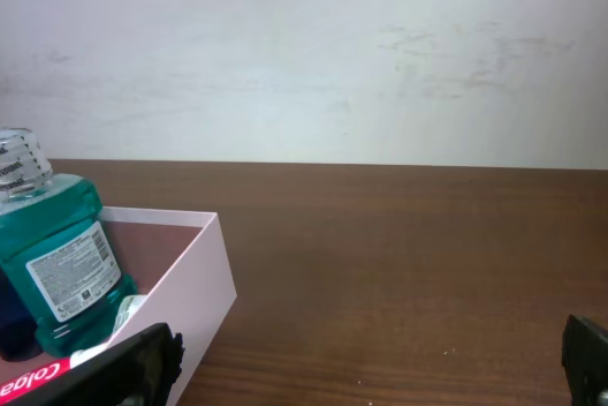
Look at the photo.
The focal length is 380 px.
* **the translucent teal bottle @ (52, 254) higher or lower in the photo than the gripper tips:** higher
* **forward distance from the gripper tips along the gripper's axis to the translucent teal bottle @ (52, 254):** 6 inches
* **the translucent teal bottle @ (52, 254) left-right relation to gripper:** left
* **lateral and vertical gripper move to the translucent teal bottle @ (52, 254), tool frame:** 8 inches to the left, 3 inches down
